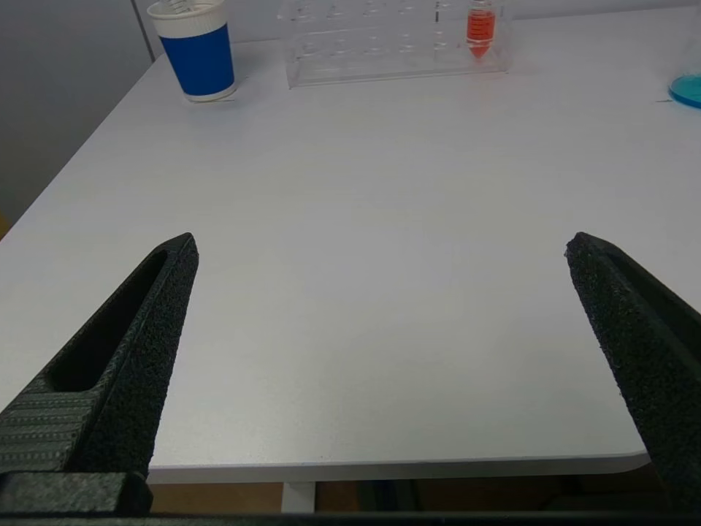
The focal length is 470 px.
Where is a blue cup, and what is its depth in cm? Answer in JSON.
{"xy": [197, 47], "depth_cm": 48.4}
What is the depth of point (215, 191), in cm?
38.9
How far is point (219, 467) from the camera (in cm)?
21.8
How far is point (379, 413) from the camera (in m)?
0.230
